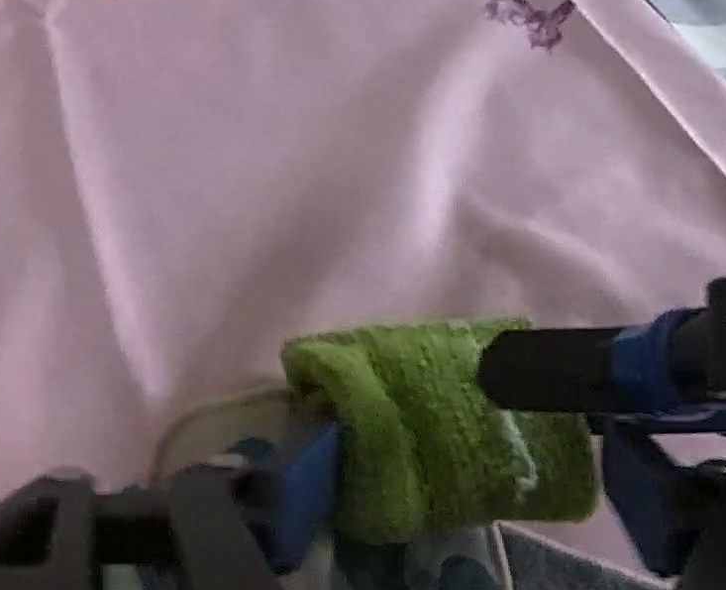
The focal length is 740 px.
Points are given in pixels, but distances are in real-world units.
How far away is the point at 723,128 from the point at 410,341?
0.720ft

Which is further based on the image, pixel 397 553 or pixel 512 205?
pixel 512 205

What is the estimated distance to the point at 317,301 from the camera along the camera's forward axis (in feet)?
0.771

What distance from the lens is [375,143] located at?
27.8cm

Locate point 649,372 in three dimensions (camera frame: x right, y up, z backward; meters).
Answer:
(0.055, -0.015, -0.134)

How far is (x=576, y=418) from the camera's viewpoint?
6.98 inches

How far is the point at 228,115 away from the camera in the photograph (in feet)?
0.915

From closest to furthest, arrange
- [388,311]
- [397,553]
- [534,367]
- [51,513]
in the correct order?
[51,513]
[534,367]
[397,553]
[388,311]

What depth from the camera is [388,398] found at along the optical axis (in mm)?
173

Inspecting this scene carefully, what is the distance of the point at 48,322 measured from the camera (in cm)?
22.0

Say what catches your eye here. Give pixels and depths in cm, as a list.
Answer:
- green towel roll (437, 435): 17.1 cm

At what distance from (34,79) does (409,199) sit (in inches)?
6.53

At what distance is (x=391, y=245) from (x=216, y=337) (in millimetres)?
68

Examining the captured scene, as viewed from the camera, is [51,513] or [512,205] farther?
[512,205]

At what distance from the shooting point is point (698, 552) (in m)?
0.073

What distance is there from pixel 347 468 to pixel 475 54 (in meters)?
0.218

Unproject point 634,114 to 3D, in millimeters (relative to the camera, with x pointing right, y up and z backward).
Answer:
(121, 81, -309)

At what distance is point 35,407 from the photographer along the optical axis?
8.05 inches
